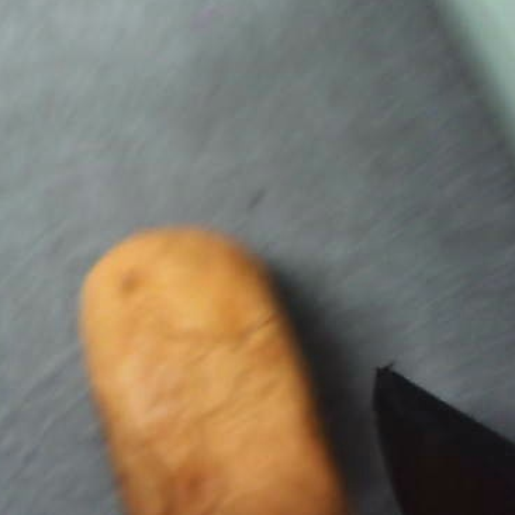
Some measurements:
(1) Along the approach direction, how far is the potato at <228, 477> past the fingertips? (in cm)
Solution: 0.7 cm
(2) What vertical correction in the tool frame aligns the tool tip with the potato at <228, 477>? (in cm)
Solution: 2.7 cm down
